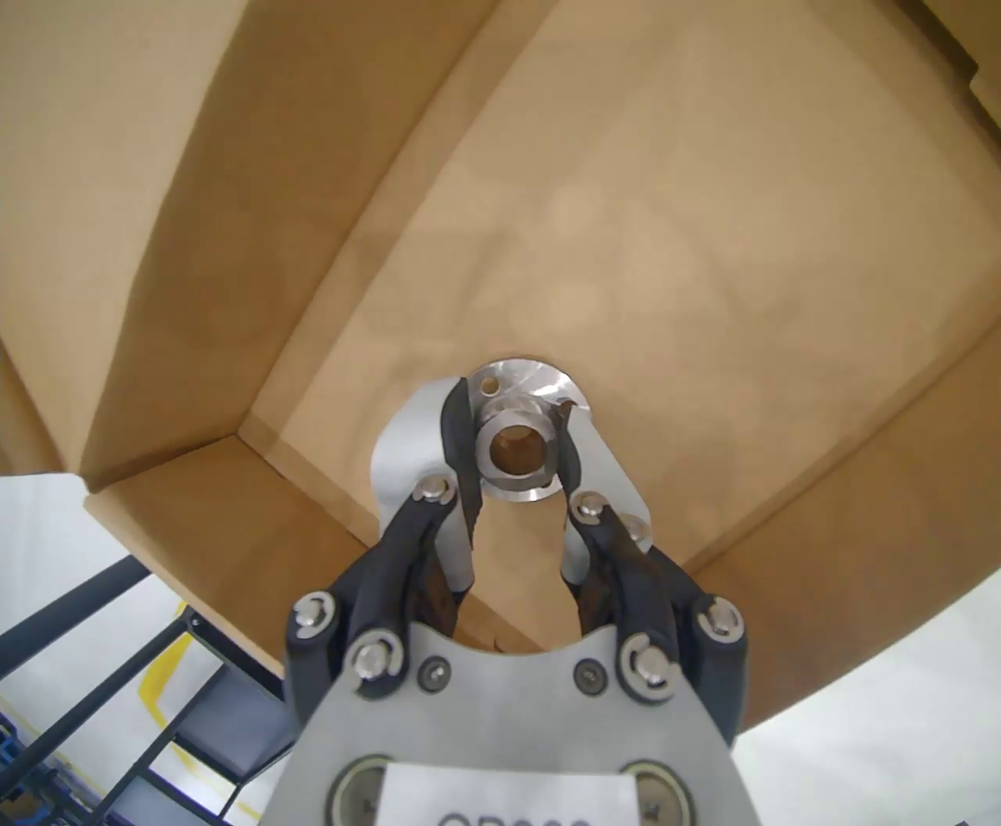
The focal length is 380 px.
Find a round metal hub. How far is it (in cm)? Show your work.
Location: (516, 396)
Opposite edges: (525, 359), (540, 498)
Span in pixels = √((540 − 525)² + (498 − 359)²) = 140 px
Physical span ≈ 5.3 cm
Distance from the camera = focal length × physical span ÷ span in pixels = 380 × 5.3 ÷ 140 = 14.4 cm
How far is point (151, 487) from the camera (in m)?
0.12
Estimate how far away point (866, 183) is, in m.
0.11
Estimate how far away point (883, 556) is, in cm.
10.9
